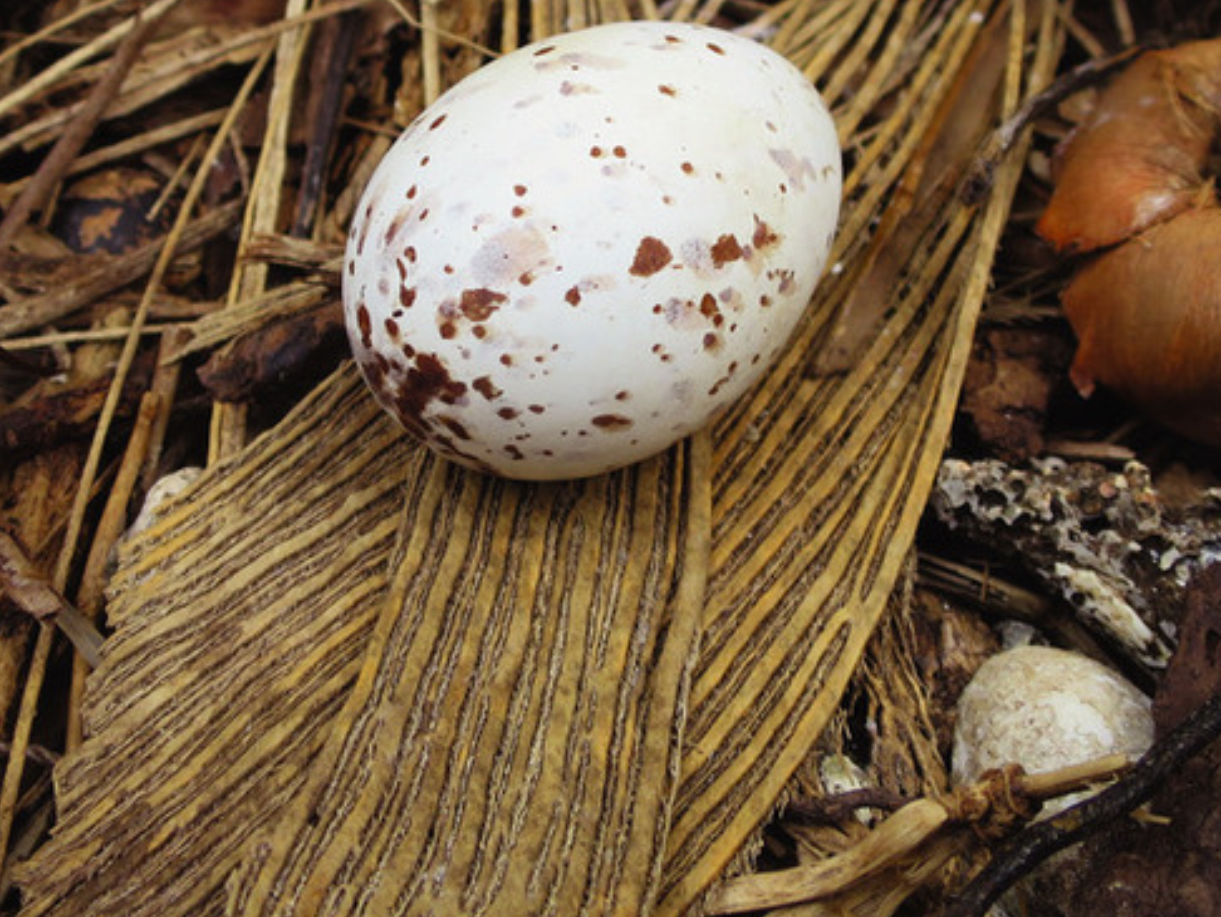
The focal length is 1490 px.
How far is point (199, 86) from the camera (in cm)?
18.4
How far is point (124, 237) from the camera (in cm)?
17.1
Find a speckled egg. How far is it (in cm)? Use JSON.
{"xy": [591, 247], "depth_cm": 12.5}
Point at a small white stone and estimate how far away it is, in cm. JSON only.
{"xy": [1048, 714], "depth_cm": 13.3}
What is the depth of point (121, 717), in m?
0.130
